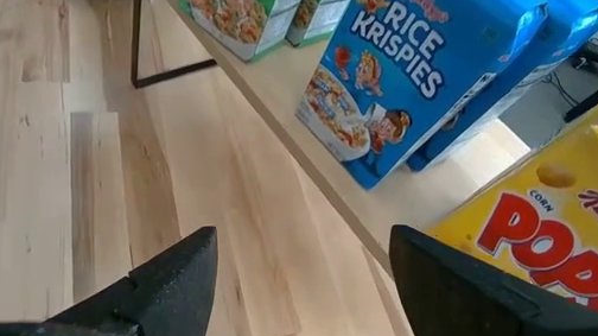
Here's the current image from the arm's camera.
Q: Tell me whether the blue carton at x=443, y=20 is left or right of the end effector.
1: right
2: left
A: 1
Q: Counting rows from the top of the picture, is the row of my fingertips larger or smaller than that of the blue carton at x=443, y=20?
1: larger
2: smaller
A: 1
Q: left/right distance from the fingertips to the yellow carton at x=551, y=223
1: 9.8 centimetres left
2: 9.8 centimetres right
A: 2
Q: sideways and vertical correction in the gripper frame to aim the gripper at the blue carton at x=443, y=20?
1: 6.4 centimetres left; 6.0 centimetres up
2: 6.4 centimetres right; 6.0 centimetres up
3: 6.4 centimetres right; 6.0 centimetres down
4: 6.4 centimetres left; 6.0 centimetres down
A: 2
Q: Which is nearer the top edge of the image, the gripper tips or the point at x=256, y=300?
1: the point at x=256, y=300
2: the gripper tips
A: 2
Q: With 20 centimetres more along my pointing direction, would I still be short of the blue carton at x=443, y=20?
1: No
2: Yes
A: 1
